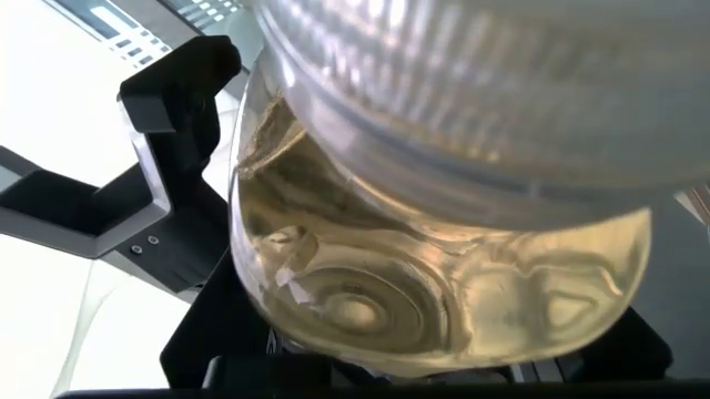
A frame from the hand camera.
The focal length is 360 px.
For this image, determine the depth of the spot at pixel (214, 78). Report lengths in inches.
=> 9.8
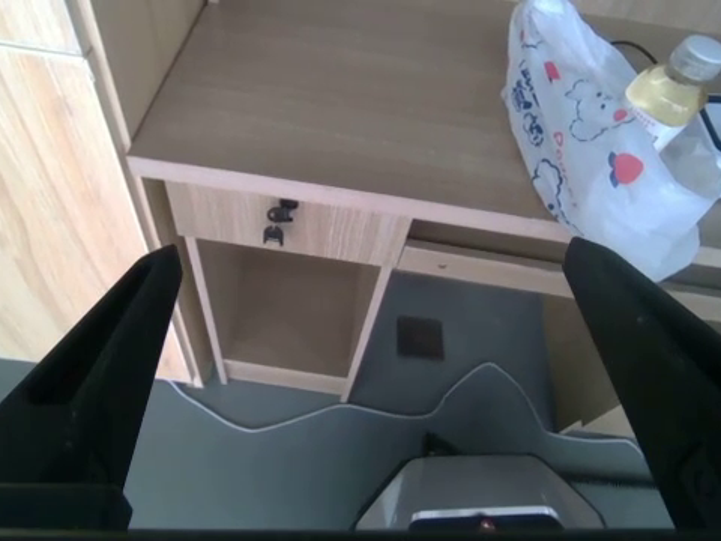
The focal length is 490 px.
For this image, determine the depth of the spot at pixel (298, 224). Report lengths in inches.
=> 23.0
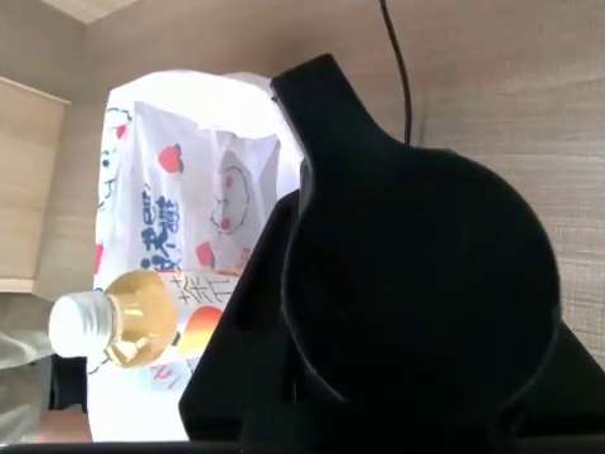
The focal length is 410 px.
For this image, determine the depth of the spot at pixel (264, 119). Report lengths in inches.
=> 14.8
